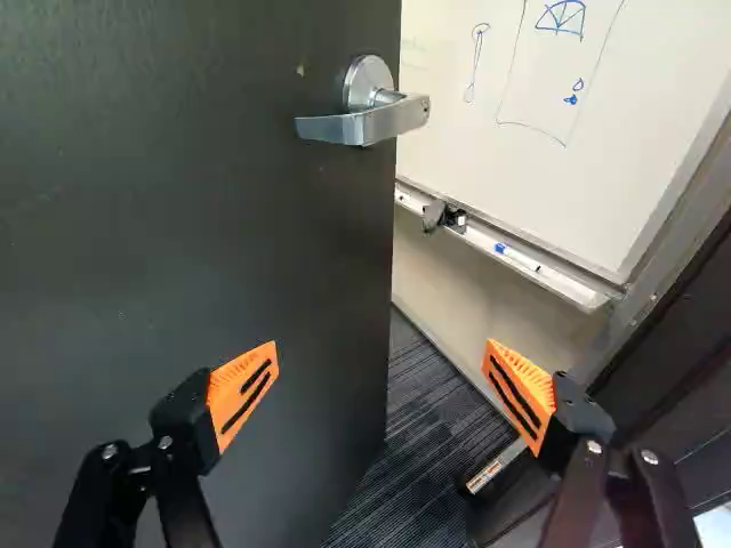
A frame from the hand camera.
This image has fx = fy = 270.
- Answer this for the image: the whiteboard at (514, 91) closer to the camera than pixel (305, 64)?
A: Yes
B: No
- B: No
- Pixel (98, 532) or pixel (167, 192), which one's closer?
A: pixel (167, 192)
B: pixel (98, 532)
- B: pixel (98, 532)
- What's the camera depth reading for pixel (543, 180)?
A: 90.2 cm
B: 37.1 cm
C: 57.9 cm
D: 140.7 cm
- C: 57.9 cm
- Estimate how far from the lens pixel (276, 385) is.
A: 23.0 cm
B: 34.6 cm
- B: 34.6 cm
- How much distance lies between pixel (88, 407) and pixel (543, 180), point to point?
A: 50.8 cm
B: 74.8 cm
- B: 74.8 cm
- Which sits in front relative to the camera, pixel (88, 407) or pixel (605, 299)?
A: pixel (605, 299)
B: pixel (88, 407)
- B: pixel (88, 407)
